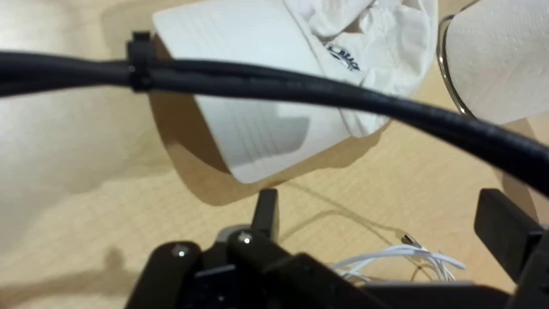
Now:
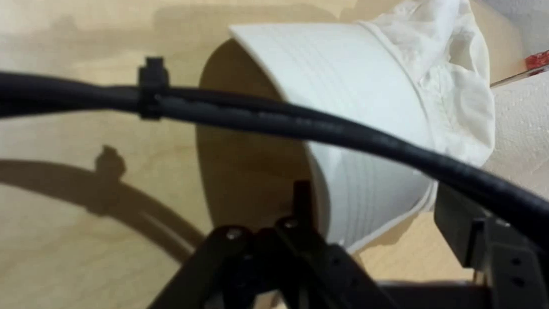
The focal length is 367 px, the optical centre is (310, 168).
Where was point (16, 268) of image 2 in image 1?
[104, 186]
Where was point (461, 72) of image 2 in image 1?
[402, 11]
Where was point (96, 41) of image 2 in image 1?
[115, 55]
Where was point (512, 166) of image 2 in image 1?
[487, 77]
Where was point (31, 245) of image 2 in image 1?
[108, 174]
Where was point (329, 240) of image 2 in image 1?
on the gripper
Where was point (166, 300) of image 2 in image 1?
on the gripper
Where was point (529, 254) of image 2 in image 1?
on the gripper
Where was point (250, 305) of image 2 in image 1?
on the gripper
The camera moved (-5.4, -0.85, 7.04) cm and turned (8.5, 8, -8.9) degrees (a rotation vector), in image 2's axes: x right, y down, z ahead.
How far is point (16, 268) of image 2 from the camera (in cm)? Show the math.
In image 1: (104, 186)
Lens distortion: small
Corrected for the turn = (104, 186) rotated by (-8.5, -8, 8.9) degrees = (22, 205)
Disparity in y = 205 - 268 = -63 px
Pixels from centre = 205 - 168 = 37 px
Depth = (focal length × move down - pixels from centre × move ahead) / disparity = (367 × (-0.85) - 37 × 7.04) / (-63) = (-311.95 - 260.48) / (-63) = -572.43 / (-63) = 9.1 cm
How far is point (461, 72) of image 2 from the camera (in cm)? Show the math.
In image 1: (402, 11)
Lens distortion: small
Corrected for the turn = (402, 11) rotated by (-8.5, -8, 8.9) degrees = (363, 86)
Disparity in x = 363 - 461 = -98 px
Pixels from centre = 363 - 310 = 53 px
Depth = (focal length × move right - pixels from centre × move ahead) / disparity = (367 × (-5.4) - 53 × 7.04) / (-98) = (-1981.8 - 373.12) / (-98) = -2354.92 / (-98) = 24.0 cm
